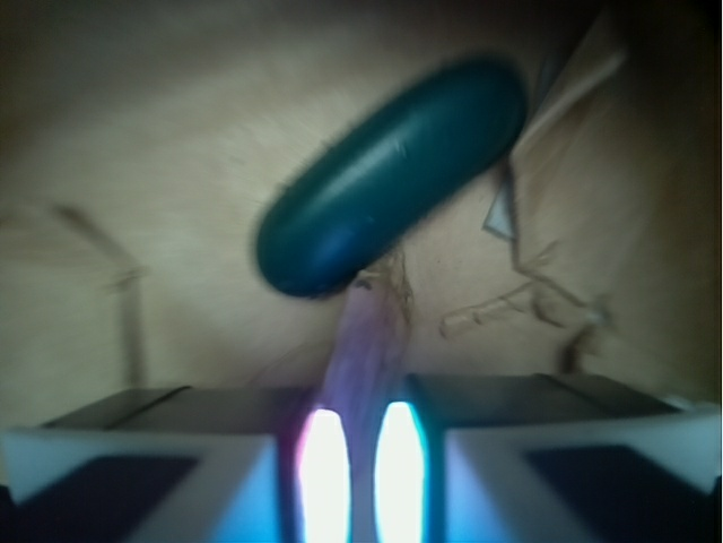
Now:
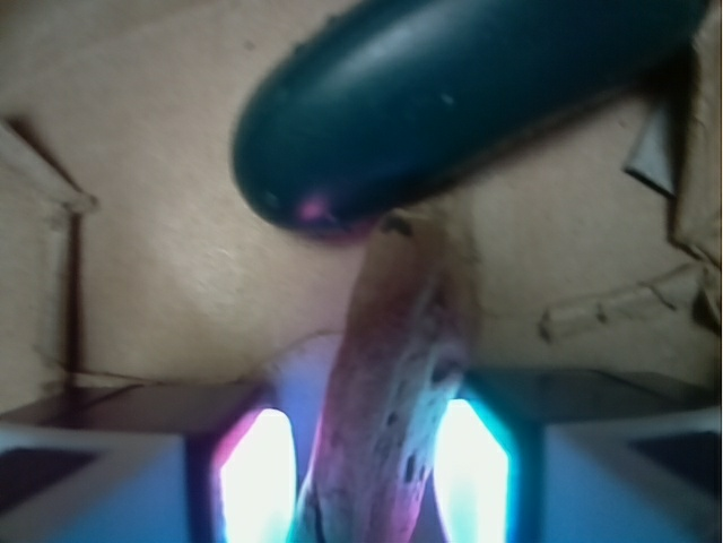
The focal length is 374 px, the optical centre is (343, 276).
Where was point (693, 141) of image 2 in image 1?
[522, 211]
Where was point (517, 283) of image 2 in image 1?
[422, 302]
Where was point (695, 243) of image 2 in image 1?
[530, 270]
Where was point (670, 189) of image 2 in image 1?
[513, 237]
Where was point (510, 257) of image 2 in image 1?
[416, 287]
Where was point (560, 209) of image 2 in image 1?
[445, 255]
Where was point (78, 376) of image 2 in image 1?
[140, 388]
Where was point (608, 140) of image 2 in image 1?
[473, 210]
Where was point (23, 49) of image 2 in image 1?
[68, 159]
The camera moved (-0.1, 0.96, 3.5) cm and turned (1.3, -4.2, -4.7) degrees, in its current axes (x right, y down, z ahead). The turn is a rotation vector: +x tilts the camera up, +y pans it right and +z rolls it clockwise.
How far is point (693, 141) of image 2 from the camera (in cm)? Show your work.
Same point in image 1: (522, 211)
Lens distortion: too large to triangulate
Depth by eye ≈ 4.7 cm
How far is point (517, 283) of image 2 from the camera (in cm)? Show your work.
Same point in image 1: (422, 302)
Lens distortion: small
Without the rotation = (422, 302) rotated by (-1.3, 4.2, 4.7) degrees = (448, 319)
Parallax in x = 448 − 517 = -69 px
Pixels from centre = 448 − 343 = 105 px
Depth = (focal length × move right − pixels from centre × move ahead) ÷ parallax = (374 × (-0.1) − 105 × 3.5) ÷ (-69) = (-37.4 − 367.5) ÷ (-69) = -404.9 ÷ (-69) = 5.9 cm
